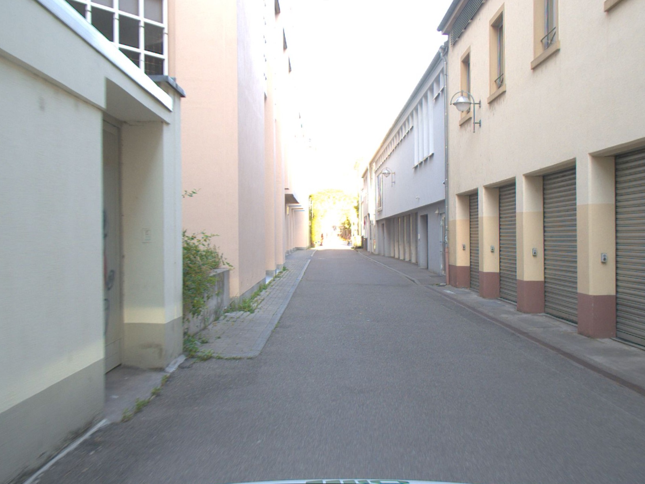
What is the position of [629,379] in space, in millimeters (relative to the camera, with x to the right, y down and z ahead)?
(3528, 1506, 7487)

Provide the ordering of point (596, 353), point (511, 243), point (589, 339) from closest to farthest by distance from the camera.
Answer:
1. point (596, 353)
2. point (589, 339)
3. point (511, 243)

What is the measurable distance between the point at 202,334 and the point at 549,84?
7935 millimetres

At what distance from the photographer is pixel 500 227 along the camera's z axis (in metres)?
17.3

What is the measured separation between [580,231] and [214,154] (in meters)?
7.03

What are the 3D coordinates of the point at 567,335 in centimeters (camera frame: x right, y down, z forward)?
(401, 146, 1067)

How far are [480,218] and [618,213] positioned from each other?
23.6 ft

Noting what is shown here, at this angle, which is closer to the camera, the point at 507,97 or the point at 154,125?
the point at 154,125

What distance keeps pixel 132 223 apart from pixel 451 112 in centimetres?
1603

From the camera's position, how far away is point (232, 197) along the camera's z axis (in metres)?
13.1

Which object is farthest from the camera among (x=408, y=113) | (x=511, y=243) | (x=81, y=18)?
(x=408, y=113)

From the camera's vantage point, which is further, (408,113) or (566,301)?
(408,113)

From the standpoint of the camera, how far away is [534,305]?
45.8 ft

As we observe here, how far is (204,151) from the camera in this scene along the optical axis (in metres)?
13.1

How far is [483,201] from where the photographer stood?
687 inches

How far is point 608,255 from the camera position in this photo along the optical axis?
10.4m

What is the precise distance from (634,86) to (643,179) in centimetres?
144

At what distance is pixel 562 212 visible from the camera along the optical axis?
12.8 meters

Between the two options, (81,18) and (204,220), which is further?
(204,220)

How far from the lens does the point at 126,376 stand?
6716 mm

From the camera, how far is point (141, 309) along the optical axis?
729cm

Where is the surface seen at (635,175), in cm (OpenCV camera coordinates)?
(488, -99, 1014)

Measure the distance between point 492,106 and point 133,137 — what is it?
11.3 metres
